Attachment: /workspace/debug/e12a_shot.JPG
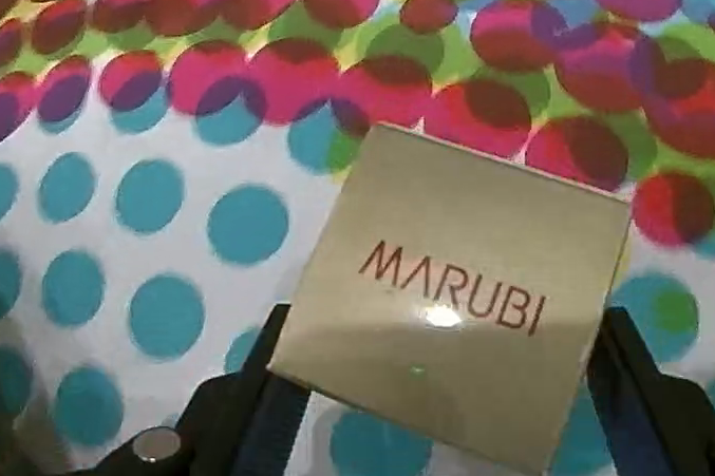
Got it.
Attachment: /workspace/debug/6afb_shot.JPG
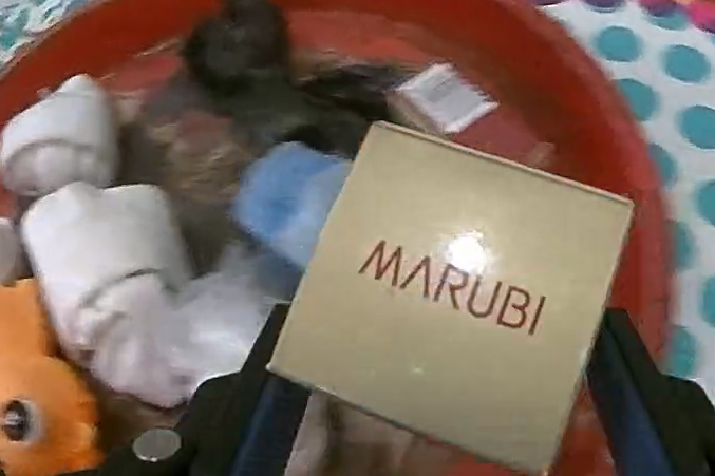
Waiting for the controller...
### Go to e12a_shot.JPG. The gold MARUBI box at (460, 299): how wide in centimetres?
4 centimetres

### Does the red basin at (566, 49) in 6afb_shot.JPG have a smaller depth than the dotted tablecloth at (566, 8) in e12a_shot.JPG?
no

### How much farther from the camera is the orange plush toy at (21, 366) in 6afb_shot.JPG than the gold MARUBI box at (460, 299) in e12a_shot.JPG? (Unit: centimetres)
8 centimetres

